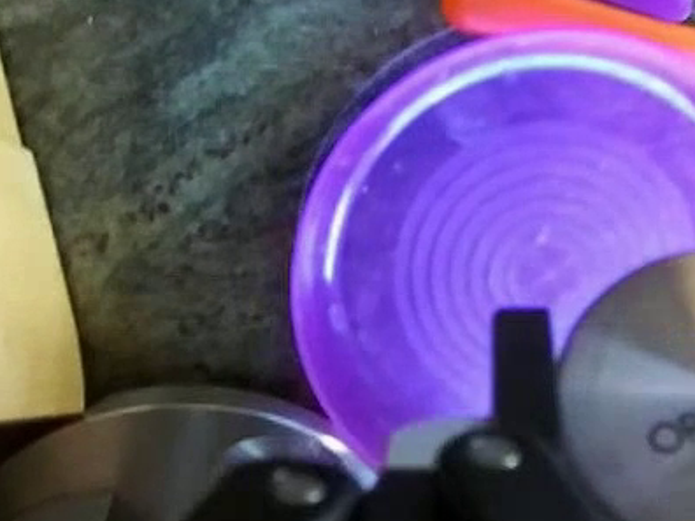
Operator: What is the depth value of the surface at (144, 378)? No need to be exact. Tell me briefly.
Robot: Somewhere near 485 mm.
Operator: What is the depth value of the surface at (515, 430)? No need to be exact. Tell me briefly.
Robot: Somewhere near 129 mm.
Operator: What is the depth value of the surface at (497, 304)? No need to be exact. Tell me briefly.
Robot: Somewhere near 469 mm.
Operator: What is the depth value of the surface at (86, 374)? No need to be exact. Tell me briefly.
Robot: Somewhere near 483 mm.
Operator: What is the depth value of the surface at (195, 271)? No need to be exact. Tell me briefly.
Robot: Somewhere near 471 mm.
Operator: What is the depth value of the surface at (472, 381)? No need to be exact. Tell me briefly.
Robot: Somewhere near 476 mm.
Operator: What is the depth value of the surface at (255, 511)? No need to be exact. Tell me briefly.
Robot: Depth: 115 mm.
